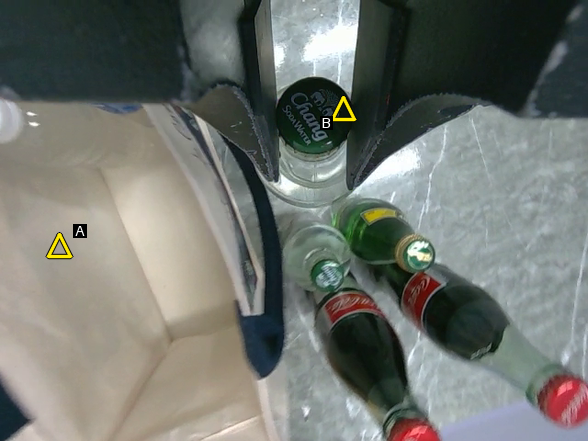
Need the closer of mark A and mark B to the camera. Should be mark B.
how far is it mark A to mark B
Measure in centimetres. Close to 33.6cm.
